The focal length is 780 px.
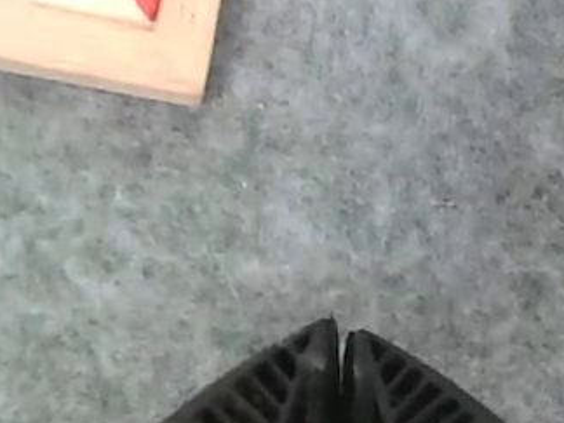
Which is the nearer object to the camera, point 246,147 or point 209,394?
point 209,394

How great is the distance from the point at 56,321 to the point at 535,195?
8.8 cm

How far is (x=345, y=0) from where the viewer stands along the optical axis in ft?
0.481

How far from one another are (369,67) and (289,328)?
5.0 centimetres

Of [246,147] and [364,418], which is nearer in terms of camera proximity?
[364,418]

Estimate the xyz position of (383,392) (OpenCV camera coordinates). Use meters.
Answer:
(0.014, 0.026, 0.111)

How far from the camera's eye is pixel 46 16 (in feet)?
0.430

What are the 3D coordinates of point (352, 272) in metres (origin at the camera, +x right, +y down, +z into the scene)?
(0.013, 0.011, 0.141)

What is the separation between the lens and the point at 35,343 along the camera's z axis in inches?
5.27

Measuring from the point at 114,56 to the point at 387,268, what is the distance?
0.192ft

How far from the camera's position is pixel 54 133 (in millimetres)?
137

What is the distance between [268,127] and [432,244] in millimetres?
37

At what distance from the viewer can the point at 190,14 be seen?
13.4cm

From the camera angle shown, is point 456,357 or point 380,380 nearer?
point 380,380

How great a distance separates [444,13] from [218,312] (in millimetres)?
70

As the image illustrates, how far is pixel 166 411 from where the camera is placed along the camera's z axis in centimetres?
13.5

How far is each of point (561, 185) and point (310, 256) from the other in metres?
0.052

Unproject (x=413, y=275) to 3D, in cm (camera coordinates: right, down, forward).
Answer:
(2.4, 1.2, 14.3)

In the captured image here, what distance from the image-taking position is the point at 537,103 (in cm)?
14.9

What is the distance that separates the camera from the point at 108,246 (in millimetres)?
137

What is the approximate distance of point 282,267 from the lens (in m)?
0.140
